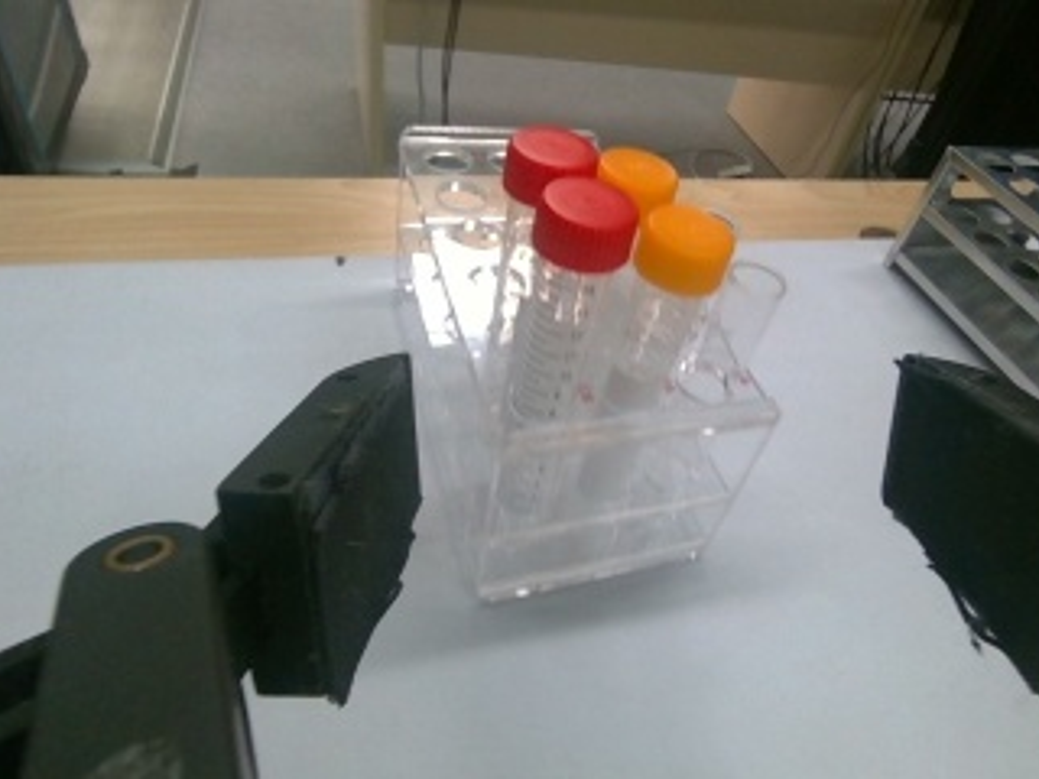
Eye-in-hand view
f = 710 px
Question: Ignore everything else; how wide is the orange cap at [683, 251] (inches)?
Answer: 0.8 inches

